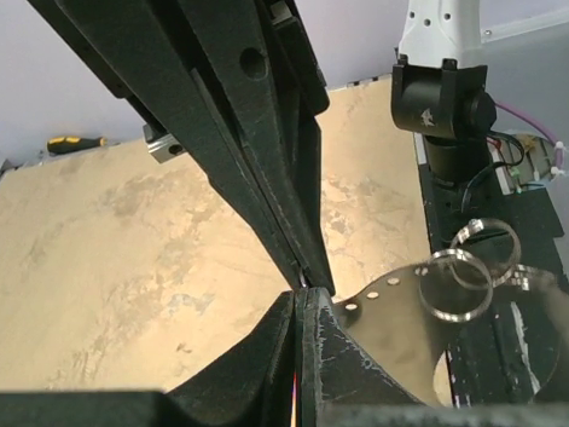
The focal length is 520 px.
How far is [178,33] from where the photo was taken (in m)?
0.157

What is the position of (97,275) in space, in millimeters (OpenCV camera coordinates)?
(-230, 76, 666)

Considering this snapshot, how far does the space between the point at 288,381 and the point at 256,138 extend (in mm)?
82

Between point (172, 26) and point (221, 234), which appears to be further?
point (221, 234)

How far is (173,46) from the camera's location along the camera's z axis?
155 mm

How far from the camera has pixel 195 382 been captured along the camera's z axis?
0.089m

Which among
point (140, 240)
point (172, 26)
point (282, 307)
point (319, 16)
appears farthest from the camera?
point (319, 16)

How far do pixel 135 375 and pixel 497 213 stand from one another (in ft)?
1.301

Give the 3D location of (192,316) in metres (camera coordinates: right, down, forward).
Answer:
(-0.095, 0.109, 0.562)

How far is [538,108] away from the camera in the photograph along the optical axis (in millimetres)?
586

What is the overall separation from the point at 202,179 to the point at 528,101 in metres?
0.435

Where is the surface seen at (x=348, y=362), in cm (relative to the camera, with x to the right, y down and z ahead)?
(1.2, 2.7, 9.5)

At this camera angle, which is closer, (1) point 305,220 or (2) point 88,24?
(2) point 88,24

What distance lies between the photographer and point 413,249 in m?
0.520

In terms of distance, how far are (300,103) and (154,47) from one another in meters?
0.070

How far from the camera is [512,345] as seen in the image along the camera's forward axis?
411 mm

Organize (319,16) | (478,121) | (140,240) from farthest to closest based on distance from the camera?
(319,16) → (140,240) → (478,121)

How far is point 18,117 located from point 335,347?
38.57 inches

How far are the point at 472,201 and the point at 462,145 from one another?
6.7 centimetres

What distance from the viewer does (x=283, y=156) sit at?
0.548ft

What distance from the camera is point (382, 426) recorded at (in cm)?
3.3

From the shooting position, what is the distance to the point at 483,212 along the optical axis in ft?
1.666

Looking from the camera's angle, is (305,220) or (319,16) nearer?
(305,220)
